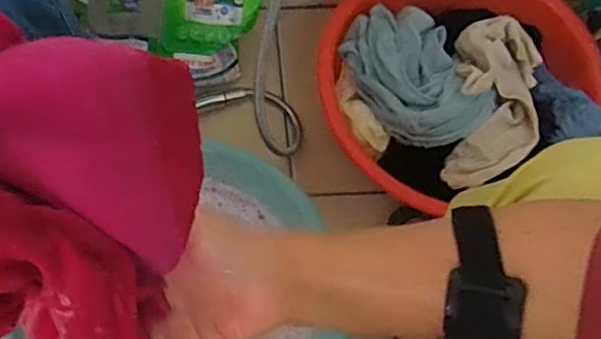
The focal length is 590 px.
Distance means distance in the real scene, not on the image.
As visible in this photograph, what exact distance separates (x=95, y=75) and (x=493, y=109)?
636mm

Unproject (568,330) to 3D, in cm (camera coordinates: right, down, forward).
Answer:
(12.4, 7.6, 30.9)

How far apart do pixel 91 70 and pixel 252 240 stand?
0.154 m

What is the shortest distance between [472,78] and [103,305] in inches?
21.65

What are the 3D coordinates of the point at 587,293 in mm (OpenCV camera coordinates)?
(129, 57, 301)

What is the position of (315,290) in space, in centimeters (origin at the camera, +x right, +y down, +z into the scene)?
(0.7, 7.0, 35.0)

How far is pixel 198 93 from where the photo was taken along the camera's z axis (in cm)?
84.6

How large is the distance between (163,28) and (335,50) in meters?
0.229

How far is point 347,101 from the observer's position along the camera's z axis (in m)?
0.795

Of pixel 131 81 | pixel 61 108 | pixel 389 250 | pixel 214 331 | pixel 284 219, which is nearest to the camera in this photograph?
pixel 61 108

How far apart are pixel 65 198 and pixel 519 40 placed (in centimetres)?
67.4

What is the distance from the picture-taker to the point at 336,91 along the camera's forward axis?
31.21 inches

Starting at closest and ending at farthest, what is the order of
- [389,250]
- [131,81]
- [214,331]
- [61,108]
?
1. [61,108]
2. [131,81]
3. [389,250]
4. [214,331]

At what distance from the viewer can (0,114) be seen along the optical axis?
212mm

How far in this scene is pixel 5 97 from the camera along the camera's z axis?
8.32 inches

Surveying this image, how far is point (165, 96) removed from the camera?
0.274 m

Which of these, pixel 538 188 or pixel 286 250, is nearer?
pixel 286 250

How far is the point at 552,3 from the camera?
0.845m

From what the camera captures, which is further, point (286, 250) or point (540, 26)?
point (540, 26)

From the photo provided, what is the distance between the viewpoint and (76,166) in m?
0.244

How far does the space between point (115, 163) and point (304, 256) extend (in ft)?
0.442

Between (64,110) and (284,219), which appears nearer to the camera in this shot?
(64,110)

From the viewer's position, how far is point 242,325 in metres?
0.365
